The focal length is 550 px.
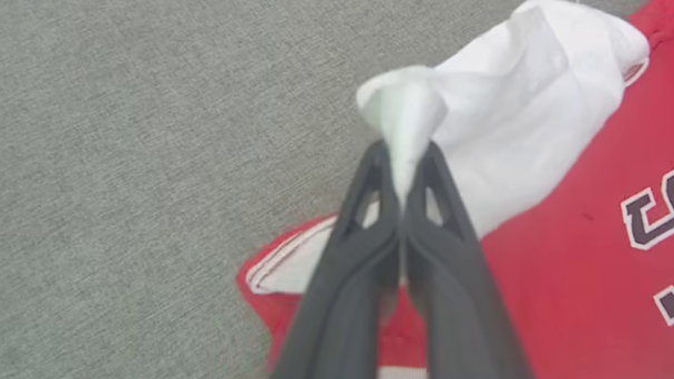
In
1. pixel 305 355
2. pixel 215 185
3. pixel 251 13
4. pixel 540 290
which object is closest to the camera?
pixel 305 355

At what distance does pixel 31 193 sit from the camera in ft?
0.812

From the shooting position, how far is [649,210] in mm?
229

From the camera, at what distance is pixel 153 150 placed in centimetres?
25.2

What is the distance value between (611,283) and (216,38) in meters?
0.218

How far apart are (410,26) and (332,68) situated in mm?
49

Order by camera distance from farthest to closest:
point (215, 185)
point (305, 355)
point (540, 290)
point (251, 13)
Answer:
point (251, 13) → point (215, 185) → point (540, 290) → point (305, 355)

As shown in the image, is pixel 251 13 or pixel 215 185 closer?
pixel 215 185

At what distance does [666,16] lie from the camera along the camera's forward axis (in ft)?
0.881

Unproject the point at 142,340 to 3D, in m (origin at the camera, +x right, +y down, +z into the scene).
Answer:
(-0.069, 0.054, 0.220)

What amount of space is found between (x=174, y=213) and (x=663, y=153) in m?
0.221

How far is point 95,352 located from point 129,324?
0.014 metres

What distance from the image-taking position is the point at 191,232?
0.236m

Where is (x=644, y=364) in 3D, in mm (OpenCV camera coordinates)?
(121, 70, 207)

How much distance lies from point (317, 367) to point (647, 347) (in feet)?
0.640

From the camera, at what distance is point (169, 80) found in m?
0.269

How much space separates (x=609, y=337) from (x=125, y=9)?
0.917ft

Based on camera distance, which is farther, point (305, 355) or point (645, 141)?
point (645, 141)

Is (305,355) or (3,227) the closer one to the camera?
(305,355)

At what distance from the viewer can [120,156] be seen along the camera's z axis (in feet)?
0.826

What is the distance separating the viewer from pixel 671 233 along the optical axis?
8.85 inches

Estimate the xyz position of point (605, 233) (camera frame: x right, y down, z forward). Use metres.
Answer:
(0.116, 0.020, 0.225)

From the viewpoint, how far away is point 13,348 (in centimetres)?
22.1
